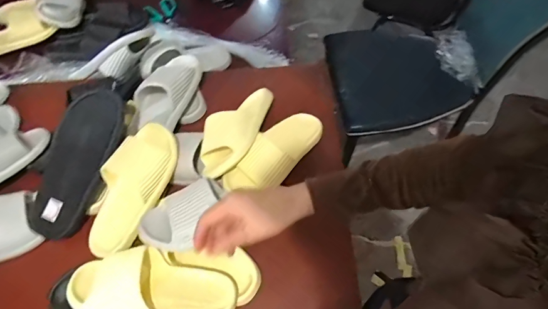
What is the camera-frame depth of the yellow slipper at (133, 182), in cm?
62.8
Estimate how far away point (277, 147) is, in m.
0.621
